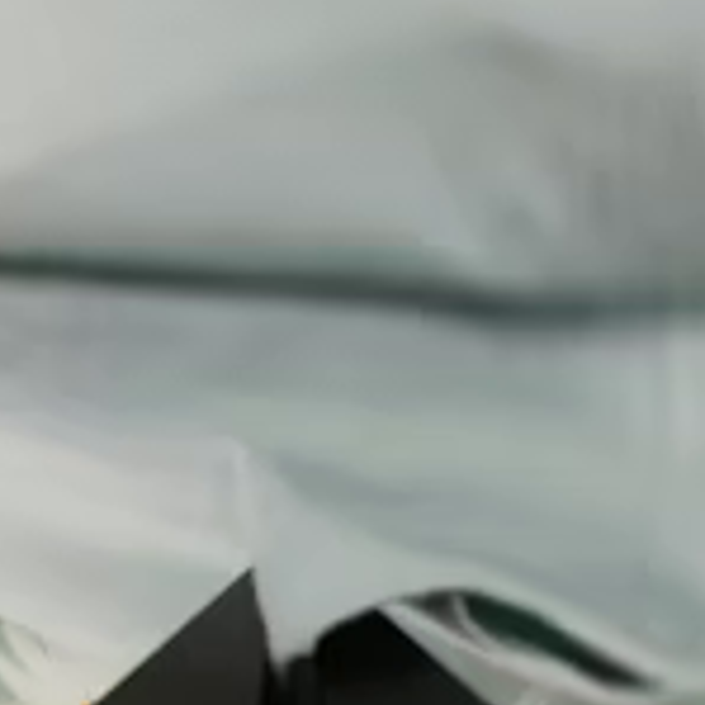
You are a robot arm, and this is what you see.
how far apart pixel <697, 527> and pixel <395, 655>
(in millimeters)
About 104 millimeters.
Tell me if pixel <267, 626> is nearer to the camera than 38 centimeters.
Yes.
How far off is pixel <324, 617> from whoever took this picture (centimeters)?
About 16.5 centimeters.
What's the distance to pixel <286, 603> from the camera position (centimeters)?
About 17.7 centimeters.
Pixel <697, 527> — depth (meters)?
About 0.230 meters.
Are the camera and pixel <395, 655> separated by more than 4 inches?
Yes.
